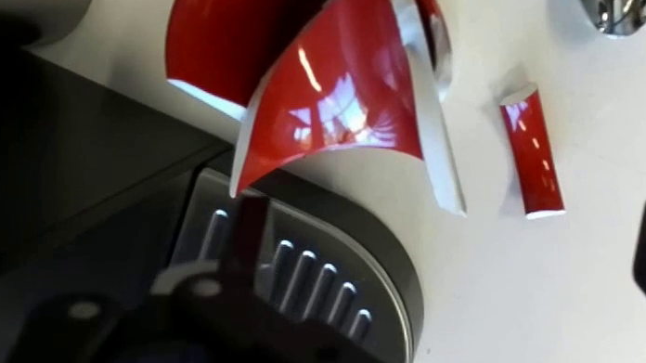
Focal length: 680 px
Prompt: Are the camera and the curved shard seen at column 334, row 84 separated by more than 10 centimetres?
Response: Yes

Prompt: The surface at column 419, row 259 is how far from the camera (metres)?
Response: 0.328 metres

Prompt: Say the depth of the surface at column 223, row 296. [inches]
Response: 4.5 inches

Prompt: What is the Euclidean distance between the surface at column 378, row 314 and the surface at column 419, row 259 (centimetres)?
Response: 4.3 centimetres

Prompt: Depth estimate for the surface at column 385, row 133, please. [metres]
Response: 0.230 metres

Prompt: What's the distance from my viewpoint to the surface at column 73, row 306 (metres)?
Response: 0.107 metres

